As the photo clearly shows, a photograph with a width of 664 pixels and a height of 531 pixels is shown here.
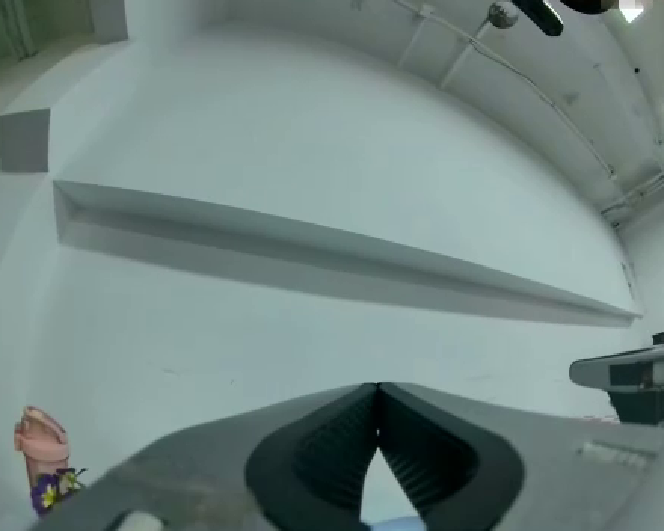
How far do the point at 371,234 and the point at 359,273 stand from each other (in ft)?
0.57

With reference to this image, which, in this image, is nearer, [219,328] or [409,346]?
[219,328]

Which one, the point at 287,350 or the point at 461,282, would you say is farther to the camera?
the point at 461,282

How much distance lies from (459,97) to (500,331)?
175.7 cm

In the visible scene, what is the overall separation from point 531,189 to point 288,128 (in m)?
1.56

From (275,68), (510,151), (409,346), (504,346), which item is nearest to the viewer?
(409,346)

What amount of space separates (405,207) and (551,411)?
1274 millimetres

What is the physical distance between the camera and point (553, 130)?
1.29 meters

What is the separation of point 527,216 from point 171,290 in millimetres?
1634

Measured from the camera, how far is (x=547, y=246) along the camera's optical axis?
0.93m

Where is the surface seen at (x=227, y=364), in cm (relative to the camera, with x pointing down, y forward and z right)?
(26.4, 57.4, -28.8)

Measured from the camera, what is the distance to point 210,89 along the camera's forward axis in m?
0.74

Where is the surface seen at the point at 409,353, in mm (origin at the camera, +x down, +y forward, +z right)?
(298, 697, 253)

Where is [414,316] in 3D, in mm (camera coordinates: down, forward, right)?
(181, 756, 288)

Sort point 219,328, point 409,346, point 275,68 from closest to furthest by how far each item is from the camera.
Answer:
point 219,328, point 409,346, point 275,68

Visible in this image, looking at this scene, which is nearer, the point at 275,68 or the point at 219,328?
the point at 219,328

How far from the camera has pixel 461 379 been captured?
696 mm

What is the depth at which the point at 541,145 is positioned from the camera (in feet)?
4.81

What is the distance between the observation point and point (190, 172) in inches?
23.09

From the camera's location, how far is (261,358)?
1.971 ft

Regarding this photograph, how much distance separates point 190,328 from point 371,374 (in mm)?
539

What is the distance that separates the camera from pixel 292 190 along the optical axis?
642 millimetres

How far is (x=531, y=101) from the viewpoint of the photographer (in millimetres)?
1164
